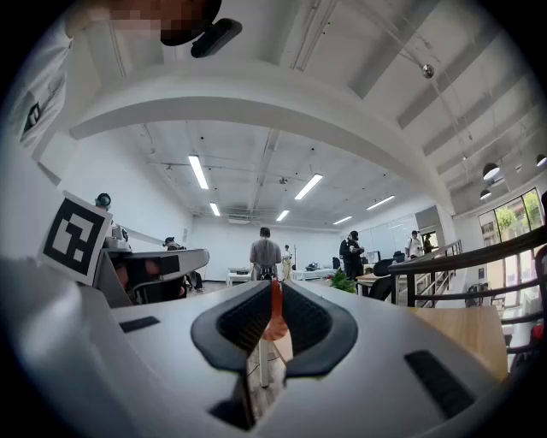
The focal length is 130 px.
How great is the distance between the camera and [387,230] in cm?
425.0

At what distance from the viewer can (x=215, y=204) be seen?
13.941 feet

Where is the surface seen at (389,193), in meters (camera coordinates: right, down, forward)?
(5.022, -1.059, 4.574)

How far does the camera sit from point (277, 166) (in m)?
3.575

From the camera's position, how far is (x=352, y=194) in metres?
4.905

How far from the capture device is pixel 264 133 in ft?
7.950

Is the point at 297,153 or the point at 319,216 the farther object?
the point at 319,216

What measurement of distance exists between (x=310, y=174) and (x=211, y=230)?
512.2 centimetres

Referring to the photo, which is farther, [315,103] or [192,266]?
[315,103]

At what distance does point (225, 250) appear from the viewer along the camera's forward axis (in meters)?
5.836

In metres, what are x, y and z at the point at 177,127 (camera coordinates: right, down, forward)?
(-2.085, -1.910, 2.020)

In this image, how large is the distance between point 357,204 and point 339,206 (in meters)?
0.906

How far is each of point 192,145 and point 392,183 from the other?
6.739 m

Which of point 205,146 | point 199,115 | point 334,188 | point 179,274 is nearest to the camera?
point 179,274

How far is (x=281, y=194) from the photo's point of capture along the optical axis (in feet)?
16.455

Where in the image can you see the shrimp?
(274, 315)

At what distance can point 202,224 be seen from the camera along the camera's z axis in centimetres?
591.8

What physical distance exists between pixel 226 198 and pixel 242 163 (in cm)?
212.3
